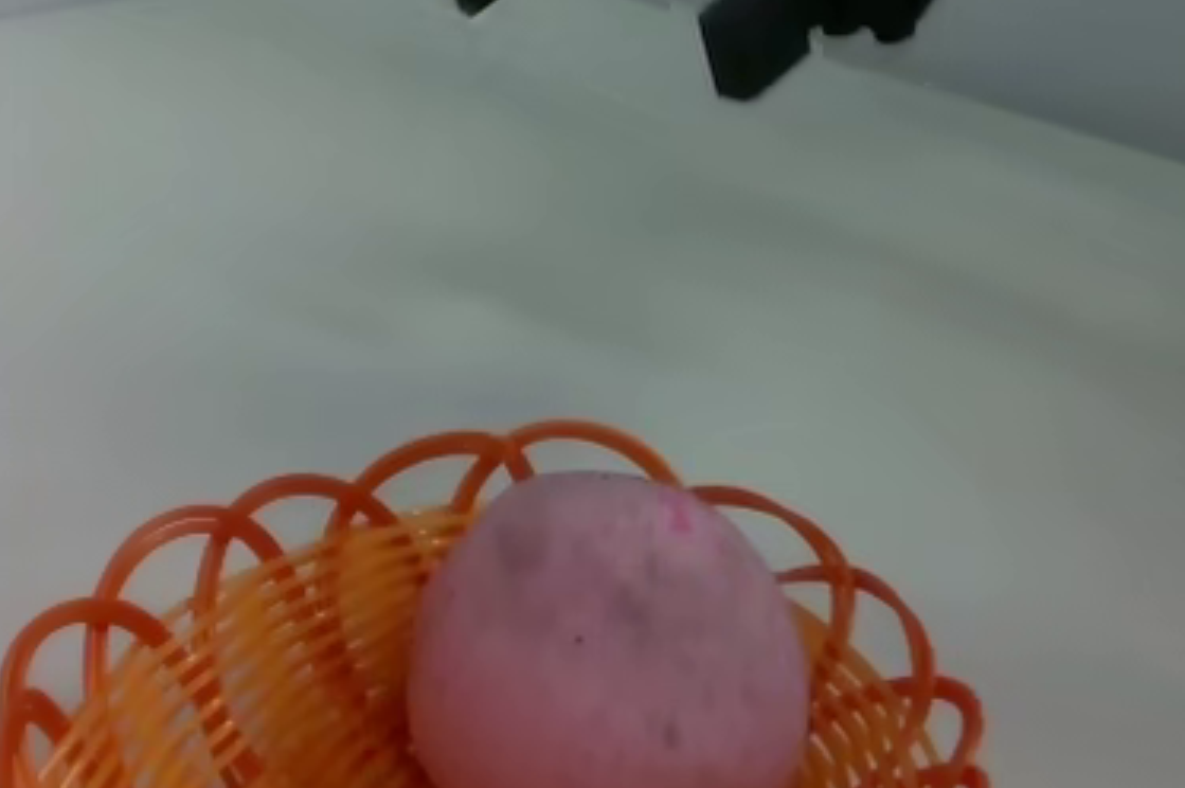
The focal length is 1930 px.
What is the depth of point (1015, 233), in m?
0.688
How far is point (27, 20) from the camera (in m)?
0.707
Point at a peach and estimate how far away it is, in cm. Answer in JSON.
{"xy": [611, 675], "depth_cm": 28.4}
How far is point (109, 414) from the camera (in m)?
0.429
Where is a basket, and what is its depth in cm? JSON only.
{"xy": [135, 729], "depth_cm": 28.3}
